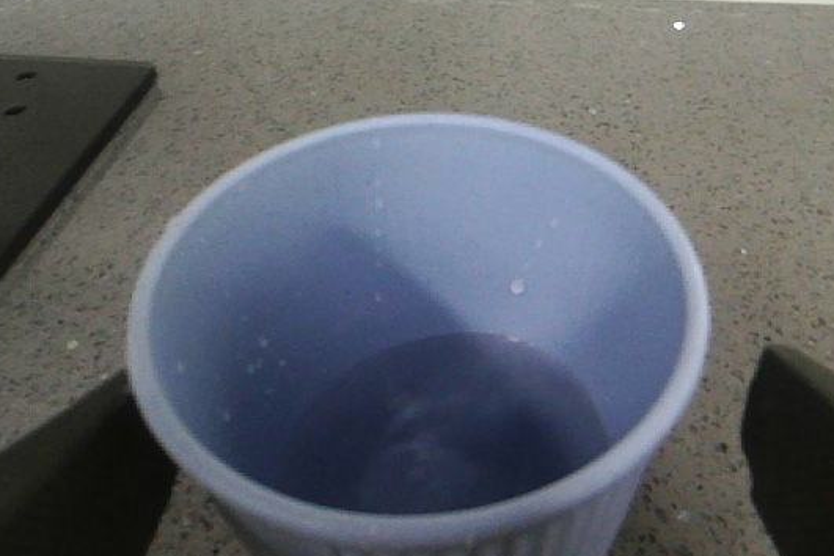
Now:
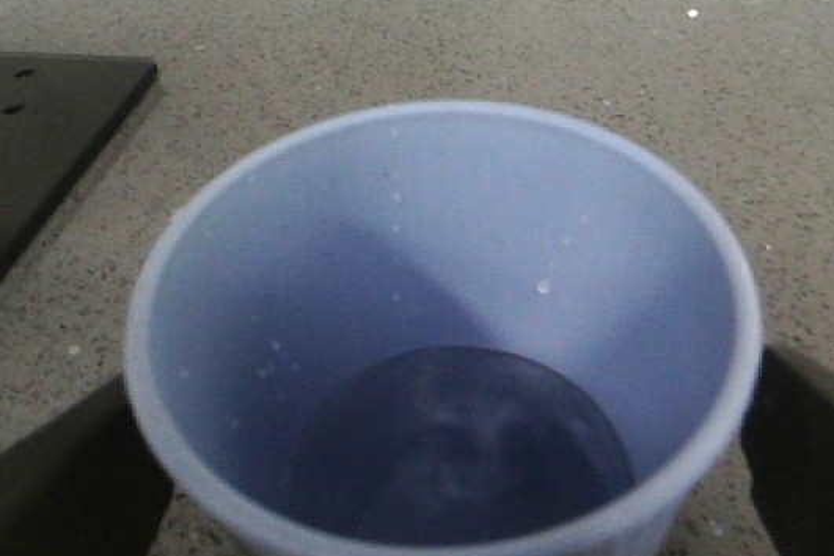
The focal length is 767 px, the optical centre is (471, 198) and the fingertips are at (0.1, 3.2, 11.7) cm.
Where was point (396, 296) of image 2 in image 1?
[378, 296]
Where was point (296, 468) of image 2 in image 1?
[285, 453]
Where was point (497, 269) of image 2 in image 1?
[473, 270]
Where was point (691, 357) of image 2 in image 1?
[649, 349]
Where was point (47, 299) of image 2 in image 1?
[46, 295]
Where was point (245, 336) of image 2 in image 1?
[236, 334]
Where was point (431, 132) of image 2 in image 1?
[411, 144]
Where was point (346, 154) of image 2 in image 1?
[331, 164]
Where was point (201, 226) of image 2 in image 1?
[195, 231]
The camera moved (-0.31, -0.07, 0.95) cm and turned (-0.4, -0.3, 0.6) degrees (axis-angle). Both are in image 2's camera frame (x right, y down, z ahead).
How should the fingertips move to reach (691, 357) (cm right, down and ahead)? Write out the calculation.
Match in image 1: (649, 349)
Lens distortion: small
Without the rotation = (649, 349) rotated by (0.4, 0.3, -0.6) degrees = (655, 342)
Parallax in x = 655 - 691 = -36 px
Pixels from centre = 655 - 471 = 184 px
Depth = (focal length × move right - pixels from centre × move ahead) / parallax = (767 × (-0.31) - 184 × 0.95) / (-36) = (-237.77 - 174.8) / (-36) = -412.57 / (-36) = 11.5 cm
Right of the camera = (x - centre x) × depth / focal length = (691 - 471) × 11.5 / 767 = 3.3 cm
Down from the camera = (y - centre y) × depth / focal length = (357 - 198) × 11.5 / 767 = 2.4 cm
Offset = (right, down, depth) - fingertips = (3.3, 2.4, 11.5) - (0.1, 3.2, 11.7) = (3.2, -0.8, -0.2) cm
Between the fingers? maybe
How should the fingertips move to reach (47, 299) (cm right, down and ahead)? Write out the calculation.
Match in image 1: (46, 295)
Lens distortion: small
Without the rotation = (46, 295) rotated by (0.4, 0.3, -0.6) degrees = (53, 294)
Parallax in x = 53 - 47 = 6 px, too small to triangulate
Estimated depth ≈ 24.5 cm
Right of the camera = (x - centre x) × depth / focal length = (47 - 471) × 24.5 / 767 = -13.5 cm
Down from the camera = (y - centre y) × depth / focal length = (299 - 198) × 24.5 / 767 = 3.2 cm
Offset = (right, down, depth) - fingertips = (-13.5, 3.2, 24.5) - (0.1, 3.2, 11.7) = (-13.6, 0.0, 12.8) cm
Between the fingers? no
